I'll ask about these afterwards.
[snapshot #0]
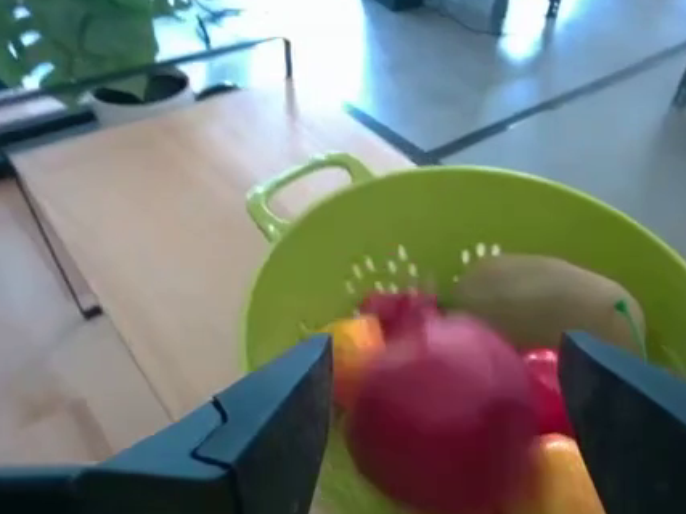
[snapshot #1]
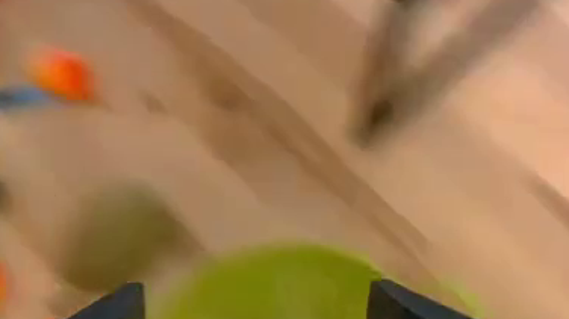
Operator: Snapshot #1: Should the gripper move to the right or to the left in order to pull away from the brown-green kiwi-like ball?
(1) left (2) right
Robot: (2) right
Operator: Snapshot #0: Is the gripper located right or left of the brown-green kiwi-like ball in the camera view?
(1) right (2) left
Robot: (2) left
